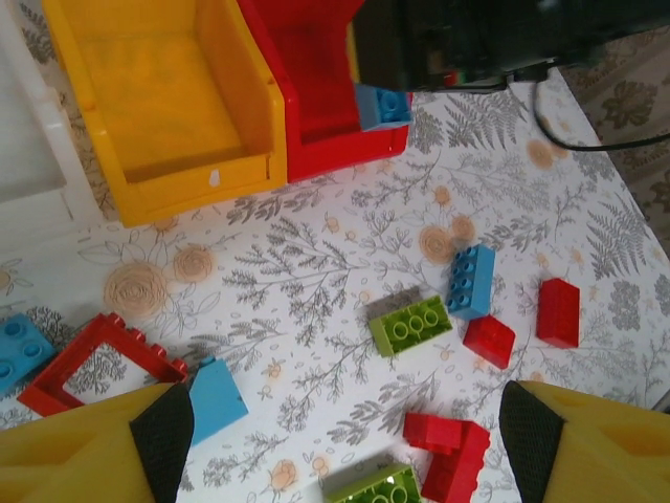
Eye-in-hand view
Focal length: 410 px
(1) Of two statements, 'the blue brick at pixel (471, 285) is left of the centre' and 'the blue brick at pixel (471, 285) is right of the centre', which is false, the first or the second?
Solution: the first
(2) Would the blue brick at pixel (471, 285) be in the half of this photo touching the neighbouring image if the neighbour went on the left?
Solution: no
